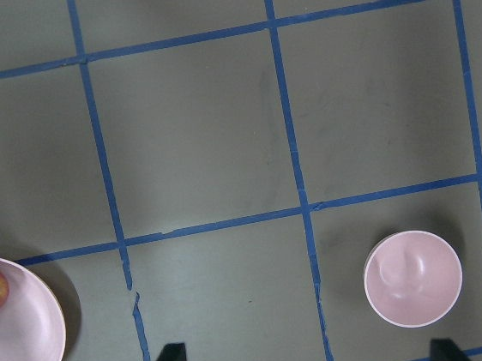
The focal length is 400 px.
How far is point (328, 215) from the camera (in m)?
0.526
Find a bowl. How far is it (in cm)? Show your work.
Pixel: (412, 269)
Endpoints: (364, 279), (461, 279)
Size in pixels = 461 - 364 = 97 px
True size ≈ 11.8 cm
Depth = focal length · true size / size in pixels = 400 · 11.8 / 97 = 48.7 cm
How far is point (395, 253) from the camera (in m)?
0.530
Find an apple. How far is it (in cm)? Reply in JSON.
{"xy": [4, 287], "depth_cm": 50.5}
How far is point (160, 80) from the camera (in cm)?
50.2
